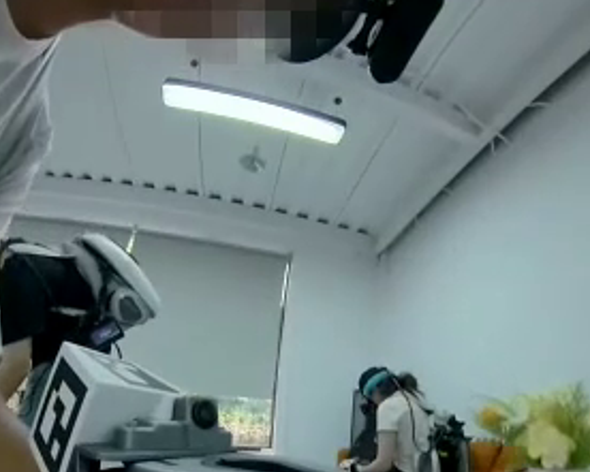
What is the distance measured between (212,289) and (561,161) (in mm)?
3328

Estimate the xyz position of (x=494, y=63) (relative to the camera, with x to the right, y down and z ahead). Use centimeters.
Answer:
(120.5, -126.1, 191.7)

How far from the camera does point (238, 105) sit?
220.5cm

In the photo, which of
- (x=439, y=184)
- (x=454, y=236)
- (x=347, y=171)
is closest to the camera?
(x=454, y=236)

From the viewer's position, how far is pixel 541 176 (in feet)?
5.351

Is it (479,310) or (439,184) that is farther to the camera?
(439,184)

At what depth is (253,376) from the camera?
10.415 ft

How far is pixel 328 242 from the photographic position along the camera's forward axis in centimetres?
393.4

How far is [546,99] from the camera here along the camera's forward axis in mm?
1779

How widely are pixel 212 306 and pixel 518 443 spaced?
348.5cm

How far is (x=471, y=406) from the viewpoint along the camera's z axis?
1.604m

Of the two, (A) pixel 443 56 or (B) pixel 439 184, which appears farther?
(B) pixel 439 184

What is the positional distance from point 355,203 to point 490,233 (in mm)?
1698

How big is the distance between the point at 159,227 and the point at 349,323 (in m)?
2.351

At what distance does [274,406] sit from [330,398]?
1.884 feet

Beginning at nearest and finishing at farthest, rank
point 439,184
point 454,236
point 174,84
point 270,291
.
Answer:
point 174,84 < point 454,236 < point 439,184 < point 270,291

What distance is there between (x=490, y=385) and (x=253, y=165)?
7.635 feet

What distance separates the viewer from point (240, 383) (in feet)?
10.258

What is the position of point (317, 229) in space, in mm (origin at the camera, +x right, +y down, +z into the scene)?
(250, -76, 3837)

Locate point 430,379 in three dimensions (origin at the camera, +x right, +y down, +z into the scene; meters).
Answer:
(1.009, 1.071, 2.141)

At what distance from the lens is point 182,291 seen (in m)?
3.562

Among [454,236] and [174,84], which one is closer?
[174,84]

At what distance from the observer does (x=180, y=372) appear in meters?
3.132
